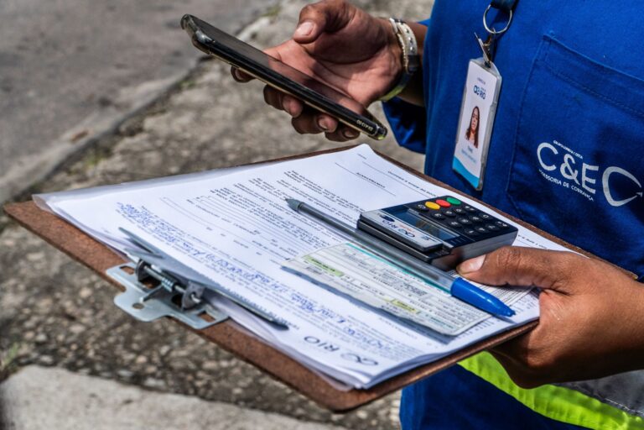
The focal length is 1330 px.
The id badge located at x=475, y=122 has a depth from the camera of 89.0 cm.
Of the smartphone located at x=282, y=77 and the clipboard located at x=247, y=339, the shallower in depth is the clipboard.
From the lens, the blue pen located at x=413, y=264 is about 74.3 cm away.
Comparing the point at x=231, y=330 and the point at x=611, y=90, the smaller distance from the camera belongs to the point at x=231, y=330.
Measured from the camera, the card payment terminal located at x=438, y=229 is 77.8 cm away.
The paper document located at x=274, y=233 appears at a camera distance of 76.4 cm.
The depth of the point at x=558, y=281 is 74.4 cm.
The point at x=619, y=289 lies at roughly 74.7 cm from the camera.
